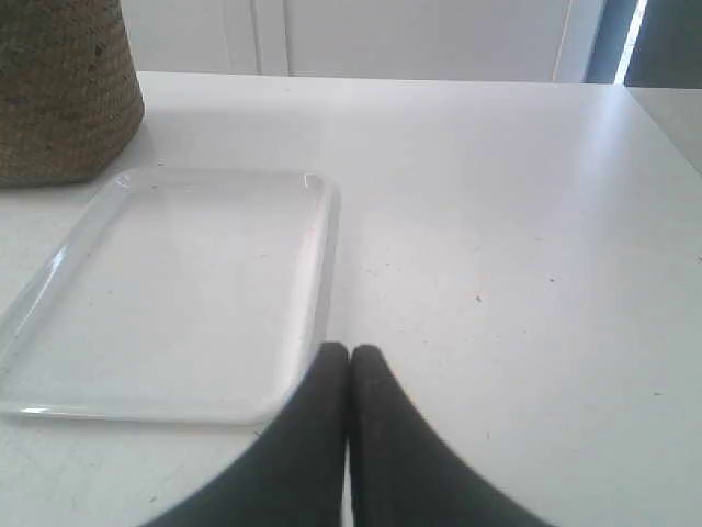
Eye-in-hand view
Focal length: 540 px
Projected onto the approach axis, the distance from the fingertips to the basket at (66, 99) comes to 33.8 cm.
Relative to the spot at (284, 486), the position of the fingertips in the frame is higher.
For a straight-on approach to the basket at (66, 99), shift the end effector 21.7 cm left and 2.5 cm up.
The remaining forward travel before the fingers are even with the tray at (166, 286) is 23.5 cm.
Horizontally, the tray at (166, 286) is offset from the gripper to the left.
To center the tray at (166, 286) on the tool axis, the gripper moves 12.2 cm left and 8.7 cm down.
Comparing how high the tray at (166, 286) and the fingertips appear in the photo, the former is higher.
